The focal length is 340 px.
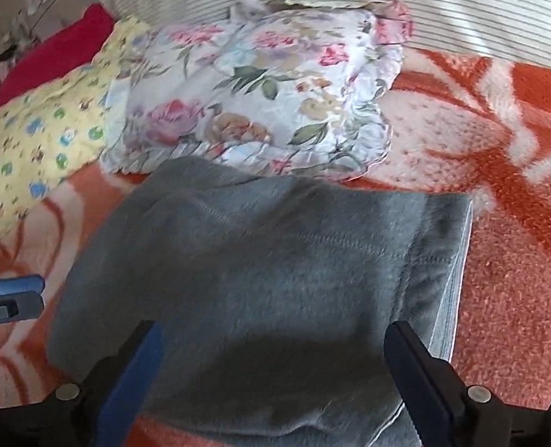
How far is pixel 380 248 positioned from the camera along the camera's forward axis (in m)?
0.192

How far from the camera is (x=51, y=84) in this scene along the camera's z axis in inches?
22.23

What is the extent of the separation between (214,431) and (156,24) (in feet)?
2.227

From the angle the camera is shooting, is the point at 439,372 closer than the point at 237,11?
Yes

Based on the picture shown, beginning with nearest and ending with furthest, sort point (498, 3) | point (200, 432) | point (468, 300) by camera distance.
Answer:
point (200, 432)
point (468, 300)
point (498, 3)

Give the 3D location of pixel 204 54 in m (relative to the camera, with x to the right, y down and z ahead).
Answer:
(-0.103, -0.249, 0.445)

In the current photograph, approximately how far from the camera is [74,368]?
8.51 inches

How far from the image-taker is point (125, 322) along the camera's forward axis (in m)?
0.236

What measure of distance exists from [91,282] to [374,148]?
312mm

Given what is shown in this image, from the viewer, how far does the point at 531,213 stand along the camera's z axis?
8.90 inches

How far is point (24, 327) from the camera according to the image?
0.315 m

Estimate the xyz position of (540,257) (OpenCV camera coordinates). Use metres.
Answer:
(0.204, 0.024, 0.199)

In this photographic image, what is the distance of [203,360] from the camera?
0.207 meters

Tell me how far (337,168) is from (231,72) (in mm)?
194

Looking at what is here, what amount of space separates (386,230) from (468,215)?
0.184 ft

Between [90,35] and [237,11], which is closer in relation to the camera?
[237,11]

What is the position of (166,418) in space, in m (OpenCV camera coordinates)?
(-0.069, 0.123, 0.181)

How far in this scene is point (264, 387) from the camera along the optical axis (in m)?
0.180

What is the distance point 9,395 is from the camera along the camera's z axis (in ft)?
0.831

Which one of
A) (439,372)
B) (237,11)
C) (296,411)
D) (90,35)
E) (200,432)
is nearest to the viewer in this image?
(439,372)

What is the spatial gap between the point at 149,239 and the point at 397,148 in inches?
10.47

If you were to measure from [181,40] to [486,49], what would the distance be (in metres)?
0.446

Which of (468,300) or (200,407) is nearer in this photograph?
(200,407)
